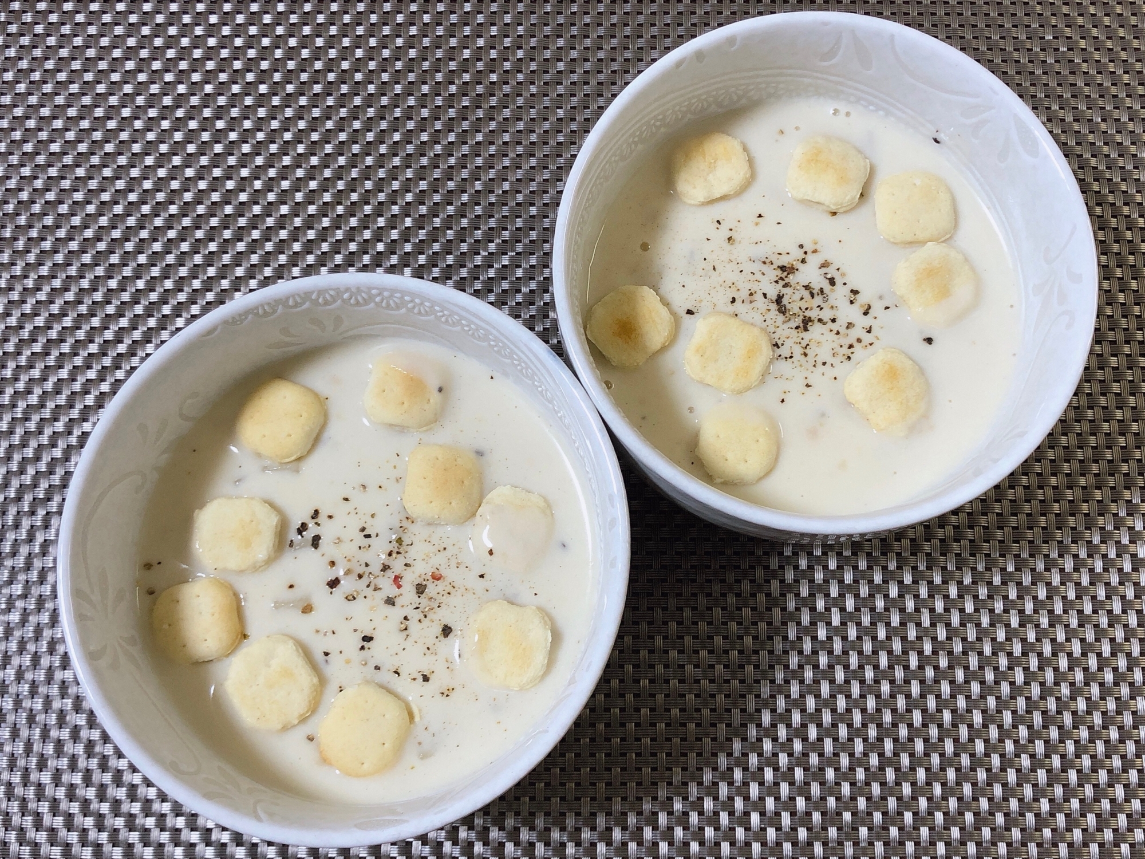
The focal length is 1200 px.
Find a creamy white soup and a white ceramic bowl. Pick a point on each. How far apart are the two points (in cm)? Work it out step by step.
Creamy white soup: at (375, 569), depth: about 26.9 cm
White ceramic bowl: at (149, 448), depth: about 26.2 cm
Difference in the image plane: about 5.6 cm
Depth difference = 26.9 - 26.2 = 0.7 cm
Total distance = sqrt(difference in the image plane^2 + depth difference^2) = sqrt(5.6^2 + 0.7^2) = 5.6 cm
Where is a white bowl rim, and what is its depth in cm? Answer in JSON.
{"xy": [459, 803], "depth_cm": 24.0}
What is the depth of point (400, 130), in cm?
30.3
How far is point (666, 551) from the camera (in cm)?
29.0
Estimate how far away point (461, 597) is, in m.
0.269
